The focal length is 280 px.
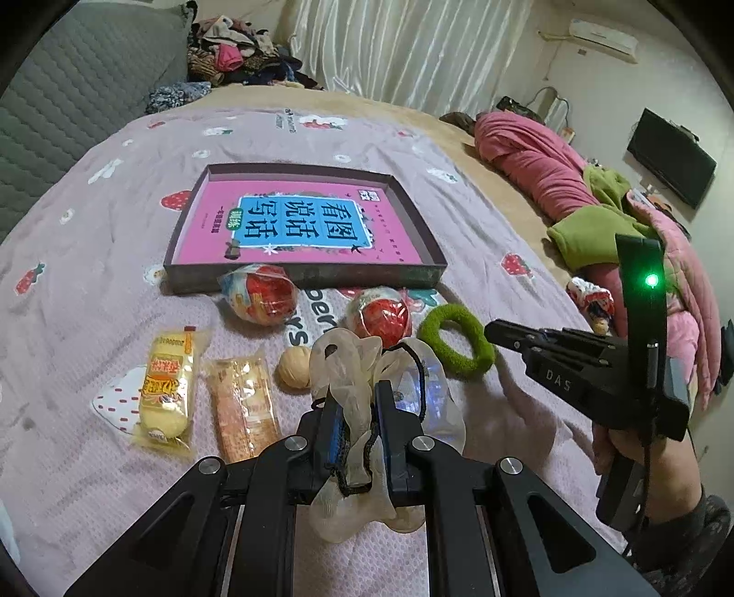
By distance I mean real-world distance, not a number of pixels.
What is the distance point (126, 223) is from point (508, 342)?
459 millimetres

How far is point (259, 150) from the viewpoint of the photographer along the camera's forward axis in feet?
1.450

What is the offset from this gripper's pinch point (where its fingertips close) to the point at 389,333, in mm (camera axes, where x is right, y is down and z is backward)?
(20, -21, -78)

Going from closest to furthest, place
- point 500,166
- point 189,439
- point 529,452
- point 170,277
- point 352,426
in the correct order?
point 352,426
point 189,439
point 529,452
point 170,277
point 500,166

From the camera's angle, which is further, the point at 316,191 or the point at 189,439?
the point at 316,191

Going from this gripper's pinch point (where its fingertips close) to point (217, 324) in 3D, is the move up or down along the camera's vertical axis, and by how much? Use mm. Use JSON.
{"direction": "up", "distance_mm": 26}

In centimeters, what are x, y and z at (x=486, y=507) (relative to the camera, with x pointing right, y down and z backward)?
(3.5, 5.5, -6.1)

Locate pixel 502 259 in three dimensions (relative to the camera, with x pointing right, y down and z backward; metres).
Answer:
(0.220, -0.086, -0.403)

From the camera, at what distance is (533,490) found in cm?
5.2

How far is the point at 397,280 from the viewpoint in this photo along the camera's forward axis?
1.017ft

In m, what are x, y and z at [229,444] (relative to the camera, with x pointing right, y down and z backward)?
(-0.083, 0.081, -0.149)

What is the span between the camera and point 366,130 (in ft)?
2.206

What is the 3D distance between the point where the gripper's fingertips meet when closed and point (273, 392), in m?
0.099

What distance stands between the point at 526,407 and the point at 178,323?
334mm

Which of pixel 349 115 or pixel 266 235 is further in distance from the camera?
pixel 349 115

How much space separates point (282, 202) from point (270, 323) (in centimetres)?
21.4

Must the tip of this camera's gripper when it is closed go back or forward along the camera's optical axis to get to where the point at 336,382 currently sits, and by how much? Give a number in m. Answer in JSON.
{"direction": "back", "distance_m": 0.023}

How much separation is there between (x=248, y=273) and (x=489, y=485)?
21.6cm

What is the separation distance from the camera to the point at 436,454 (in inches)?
2.82

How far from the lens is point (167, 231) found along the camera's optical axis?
0.281 meters

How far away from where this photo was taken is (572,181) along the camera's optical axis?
58.3cm

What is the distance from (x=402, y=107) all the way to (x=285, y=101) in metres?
0.759

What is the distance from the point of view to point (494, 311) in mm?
319

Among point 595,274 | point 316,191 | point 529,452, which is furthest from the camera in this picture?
point 595,274

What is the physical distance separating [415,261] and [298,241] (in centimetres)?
14.4

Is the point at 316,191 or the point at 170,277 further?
the point at 316,191

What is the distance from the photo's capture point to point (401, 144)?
65.2 centimetres
